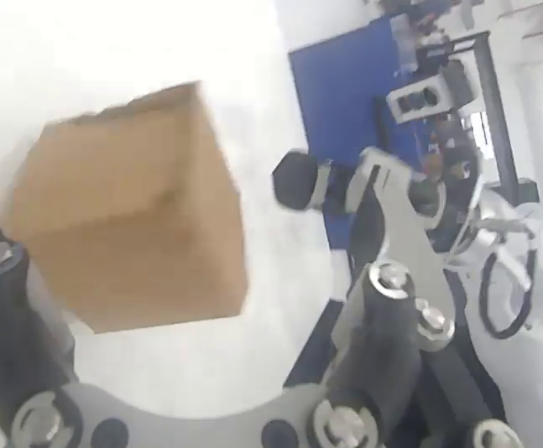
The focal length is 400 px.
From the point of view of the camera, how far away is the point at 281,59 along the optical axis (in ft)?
1.965

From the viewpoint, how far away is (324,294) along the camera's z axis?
629mm

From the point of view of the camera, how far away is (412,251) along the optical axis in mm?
107

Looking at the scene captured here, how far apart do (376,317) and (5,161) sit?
0.185 meters

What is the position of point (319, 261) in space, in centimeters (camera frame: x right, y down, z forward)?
(6.9, 5.3, 63.0)

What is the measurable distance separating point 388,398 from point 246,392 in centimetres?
33.5

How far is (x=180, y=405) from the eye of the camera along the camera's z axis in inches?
11.57

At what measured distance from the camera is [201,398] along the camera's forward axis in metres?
0.318

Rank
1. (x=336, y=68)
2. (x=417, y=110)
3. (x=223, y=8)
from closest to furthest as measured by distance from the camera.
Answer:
1. (x=417, y=110)
2. (x=223, y=8)
3. (x=336, y=68)

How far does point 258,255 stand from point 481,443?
364 mm

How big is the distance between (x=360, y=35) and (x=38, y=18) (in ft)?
2.097

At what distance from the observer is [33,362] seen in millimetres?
66

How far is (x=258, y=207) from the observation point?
0.454m

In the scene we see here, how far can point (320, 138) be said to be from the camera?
76.7 cm

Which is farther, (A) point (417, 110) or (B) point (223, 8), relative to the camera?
(B) point (223, 8)

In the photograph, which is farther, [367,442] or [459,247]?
[459,247]

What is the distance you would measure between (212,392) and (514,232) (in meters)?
0.274

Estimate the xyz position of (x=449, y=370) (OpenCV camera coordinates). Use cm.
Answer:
(3.4, 2.8, 8.9)

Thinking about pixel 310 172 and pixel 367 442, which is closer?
pixel 367 442

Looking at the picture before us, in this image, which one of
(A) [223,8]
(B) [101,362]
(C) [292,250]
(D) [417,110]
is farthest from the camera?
(C) [292,250]

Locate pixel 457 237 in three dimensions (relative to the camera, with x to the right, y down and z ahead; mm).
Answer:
(155, 9, 371)

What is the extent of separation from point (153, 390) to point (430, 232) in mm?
254

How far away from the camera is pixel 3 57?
18.0 centimetres
